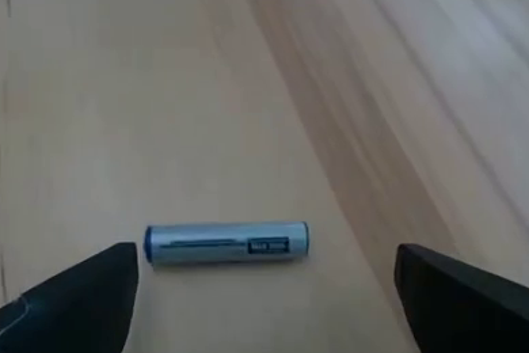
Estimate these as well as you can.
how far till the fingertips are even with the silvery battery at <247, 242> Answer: about 0.9 cm
